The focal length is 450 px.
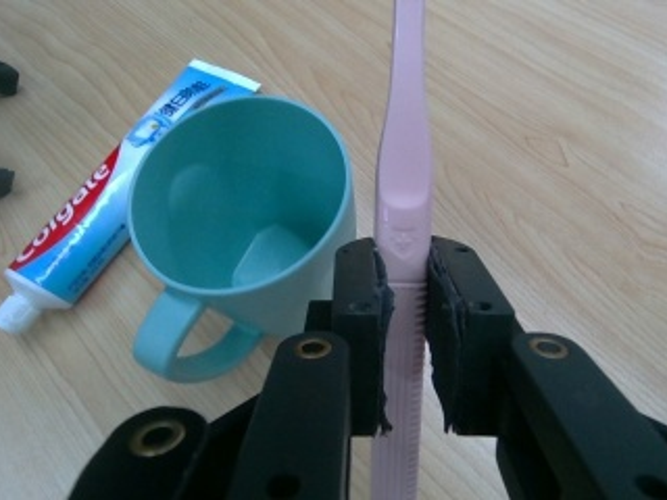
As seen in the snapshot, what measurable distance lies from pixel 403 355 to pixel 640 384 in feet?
0.616

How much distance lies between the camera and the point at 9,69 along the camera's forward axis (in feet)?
1.132

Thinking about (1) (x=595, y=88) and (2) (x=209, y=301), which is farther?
(1) (x=595, y=88)

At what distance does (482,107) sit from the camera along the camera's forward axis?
295 mm

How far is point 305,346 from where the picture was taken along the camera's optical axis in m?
0.072

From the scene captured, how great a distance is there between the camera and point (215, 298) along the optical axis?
0.159 m

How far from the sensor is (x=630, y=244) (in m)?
0.244

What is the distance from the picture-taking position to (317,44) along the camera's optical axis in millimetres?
338

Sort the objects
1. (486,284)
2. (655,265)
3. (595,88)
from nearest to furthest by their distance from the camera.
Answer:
(486,284) < (655,265) < (595,88)

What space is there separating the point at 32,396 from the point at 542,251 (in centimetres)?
29.5

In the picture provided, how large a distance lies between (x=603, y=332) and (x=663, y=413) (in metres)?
0.045

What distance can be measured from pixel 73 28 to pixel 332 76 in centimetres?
22.8

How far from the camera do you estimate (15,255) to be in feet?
0.982

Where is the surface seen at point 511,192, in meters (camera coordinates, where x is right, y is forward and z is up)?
(0.108, 0.267, 0.035)

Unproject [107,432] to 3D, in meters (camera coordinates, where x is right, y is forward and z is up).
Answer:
(-0.118, 0.244, -0.096)

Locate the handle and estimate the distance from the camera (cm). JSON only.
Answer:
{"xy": [176, 338], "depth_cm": 16.2}

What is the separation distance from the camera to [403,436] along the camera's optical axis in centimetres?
9.9

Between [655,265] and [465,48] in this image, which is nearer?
[655,265]
